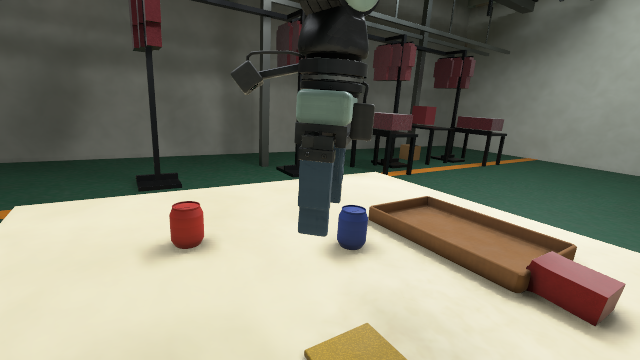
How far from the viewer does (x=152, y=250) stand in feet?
1.721

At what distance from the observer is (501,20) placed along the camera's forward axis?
804.0 cm

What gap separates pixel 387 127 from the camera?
4608mm

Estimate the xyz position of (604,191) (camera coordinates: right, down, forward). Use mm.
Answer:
(4346, 176, 4629)

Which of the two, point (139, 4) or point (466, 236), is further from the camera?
point (139, 4)

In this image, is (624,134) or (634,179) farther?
(624,134)

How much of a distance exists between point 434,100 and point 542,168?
3.446 m

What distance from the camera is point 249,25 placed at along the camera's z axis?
18.101 feet

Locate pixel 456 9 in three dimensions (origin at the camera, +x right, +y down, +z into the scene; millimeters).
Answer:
(3776, -4716, 8380)

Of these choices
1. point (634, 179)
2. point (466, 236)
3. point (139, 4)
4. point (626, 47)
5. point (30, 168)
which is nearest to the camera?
point (466, 236)

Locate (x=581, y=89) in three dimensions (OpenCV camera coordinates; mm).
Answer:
(5854, -2026, 6782)

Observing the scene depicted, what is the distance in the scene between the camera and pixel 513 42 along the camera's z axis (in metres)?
7.845

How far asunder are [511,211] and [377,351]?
371.4cm

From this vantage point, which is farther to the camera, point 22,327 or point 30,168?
point 30,168

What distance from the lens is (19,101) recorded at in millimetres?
4127

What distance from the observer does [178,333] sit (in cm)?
34.5

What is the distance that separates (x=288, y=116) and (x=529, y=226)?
5.924m

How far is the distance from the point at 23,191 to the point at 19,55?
87.38 inches

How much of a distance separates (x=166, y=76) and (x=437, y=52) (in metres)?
5.275

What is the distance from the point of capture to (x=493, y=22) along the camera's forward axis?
821.1 centimetres

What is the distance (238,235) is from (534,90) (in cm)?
916.2

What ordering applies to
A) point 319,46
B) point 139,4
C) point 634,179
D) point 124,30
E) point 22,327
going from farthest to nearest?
1. point 634,179
2. point 124,30
3. point 139,4
4. point 22,327
5. point 319,46

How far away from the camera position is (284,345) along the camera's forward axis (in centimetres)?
33.7
